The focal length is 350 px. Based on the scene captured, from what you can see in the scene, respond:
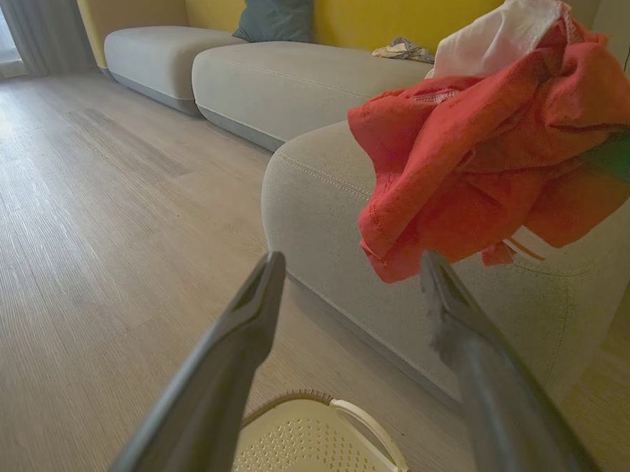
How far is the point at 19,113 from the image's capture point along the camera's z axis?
6.615 feet

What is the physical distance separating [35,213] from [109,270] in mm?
446

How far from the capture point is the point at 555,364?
14.16 inches

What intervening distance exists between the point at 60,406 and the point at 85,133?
1460 millimetres

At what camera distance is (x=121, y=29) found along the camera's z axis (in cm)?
221.7

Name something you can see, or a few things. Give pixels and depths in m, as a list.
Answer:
- held garment (479, 160): 0.195 m

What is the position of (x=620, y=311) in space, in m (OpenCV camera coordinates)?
(0.706, 0.180, 0.717)

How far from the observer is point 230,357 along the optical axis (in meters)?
0.076

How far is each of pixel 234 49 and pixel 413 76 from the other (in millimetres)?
857

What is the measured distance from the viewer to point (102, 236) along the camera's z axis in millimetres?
1013

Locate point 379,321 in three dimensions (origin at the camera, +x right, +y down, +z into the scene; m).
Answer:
(0.097, 0.129, 0.524)

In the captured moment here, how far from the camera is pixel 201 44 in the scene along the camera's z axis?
1673 millimetres

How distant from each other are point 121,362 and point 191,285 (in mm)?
207

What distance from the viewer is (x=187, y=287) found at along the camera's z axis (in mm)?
834

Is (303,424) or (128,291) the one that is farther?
(128,291)

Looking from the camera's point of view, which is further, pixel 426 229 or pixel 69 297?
pixel 69 297

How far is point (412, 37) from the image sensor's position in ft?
4.316

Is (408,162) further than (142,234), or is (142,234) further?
(142,234)
